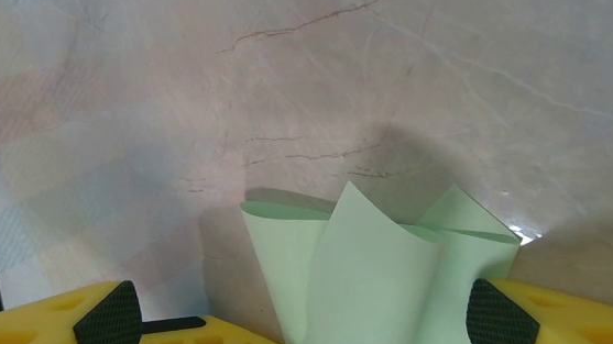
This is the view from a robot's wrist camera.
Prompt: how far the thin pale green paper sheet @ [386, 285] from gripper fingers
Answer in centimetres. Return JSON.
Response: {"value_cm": 2.1}

